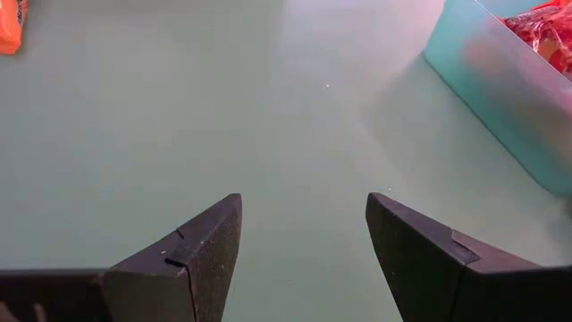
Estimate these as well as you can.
Operator: From the wrist camera's view, which side of the orange-red Maruchan noodle packet at (16,17) faces away from the gripper: right or left?
[a] left [b] right
Robot: a
Operator: Which direction, right or left, would you tug the orange-red Maruchan noodle packet at (16,17) to get it farther from the middle of the image?
[a] right [b] left
Robot: b
